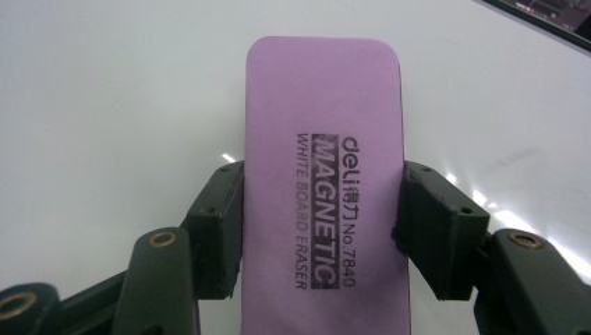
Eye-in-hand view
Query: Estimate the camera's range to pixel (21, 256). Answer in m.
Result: Estimated at 0.213 m.
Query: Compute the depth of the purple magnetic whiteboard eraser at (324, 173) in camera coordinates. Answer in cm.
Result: It's 9.4 cm away.
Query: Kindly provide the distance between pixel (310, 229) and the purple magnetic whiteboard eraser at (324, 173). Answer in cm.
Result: Around 1.8 cm.
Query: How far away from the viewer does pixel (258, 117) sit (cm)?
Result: I'd estimate 9.6 cm.
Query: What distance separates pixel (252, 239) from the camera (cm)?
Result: Its depth is about 9.2 cm.
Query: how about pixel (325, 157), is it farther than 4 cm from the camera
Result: Yes.
